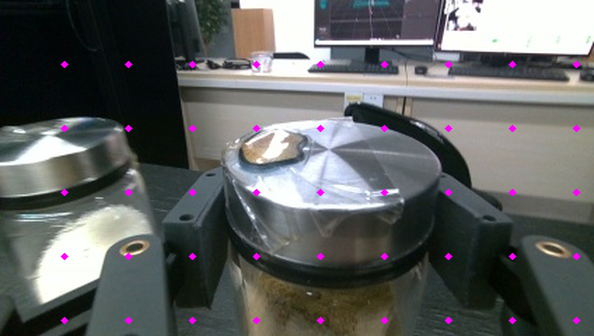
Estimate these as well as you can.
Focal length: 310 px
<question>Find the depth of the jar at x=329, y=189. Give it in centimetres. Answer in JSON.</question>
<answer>{"result_cm": 7.0}</answer>
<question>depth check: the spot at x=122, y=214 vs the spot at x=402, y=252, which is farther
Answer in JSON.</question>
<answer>{"result": "spot at x=122, y=214"}</answer>
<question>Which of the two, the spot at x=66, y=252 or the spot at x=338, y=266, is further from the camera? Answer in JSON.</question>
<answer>{"result": "spot at x=66, y=252"}</answer>
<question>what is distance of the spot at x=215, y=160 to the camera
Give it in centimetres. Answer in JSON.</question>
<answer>{"result_cm": 184.4}</answer>
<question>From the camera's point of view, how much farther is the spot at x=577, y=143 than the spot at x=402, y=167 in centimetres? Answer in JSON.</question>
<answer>{"result_cm": 111.8}</answer>
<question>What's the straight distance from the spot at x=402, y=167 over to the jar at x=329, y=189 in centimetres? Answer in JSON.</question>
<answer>{"result_cm": 2.4}</answer>
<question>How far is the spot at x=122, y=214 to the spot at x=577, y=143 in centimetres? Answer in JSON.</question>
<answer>{"result_cm": 158.9}</answer>
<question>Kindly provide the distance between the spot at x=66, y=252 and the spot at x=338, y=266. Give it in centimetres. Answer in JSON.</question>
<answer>{"result_cm": 17.8}</answer>
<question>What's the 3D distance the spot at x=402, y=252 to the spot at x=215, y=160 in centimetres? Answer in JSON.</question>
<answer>{"result_cm": 184.6}</answer>
